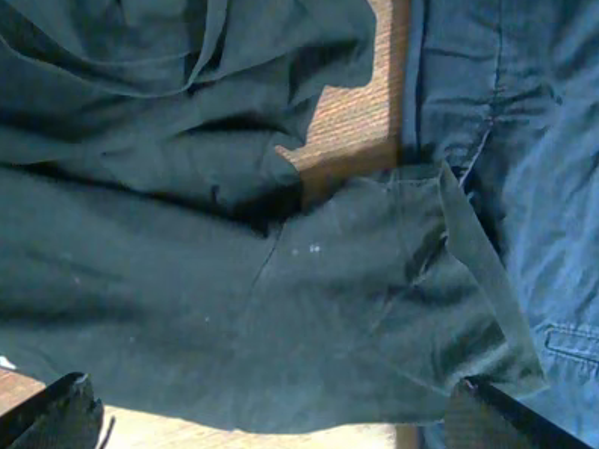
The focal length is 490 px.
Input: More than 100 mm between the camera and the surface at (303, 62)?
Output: Yes.
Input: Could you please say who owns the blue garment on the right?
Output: Sorry, I can't tell from the photo.
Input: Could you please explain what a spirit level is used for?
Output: A spirit level is used to check whether a surface is perfectly horizontal or vertical.
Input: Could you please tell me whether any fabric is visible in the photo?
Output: Yes, there is fabric across much of the view.
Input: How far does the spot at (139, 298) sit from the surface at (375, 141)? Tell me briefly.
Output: About 168 mm, straight-line.
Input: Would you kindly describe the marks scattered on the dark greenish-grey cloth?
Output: It has small pale specks scattered over it.
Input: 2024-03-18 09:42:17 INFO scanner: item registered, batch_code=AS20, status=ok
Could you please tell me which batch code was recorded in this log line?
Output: The batch code is AS20.
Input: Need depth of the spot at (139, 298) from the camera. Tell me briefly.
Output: About 292 mm from the camera.
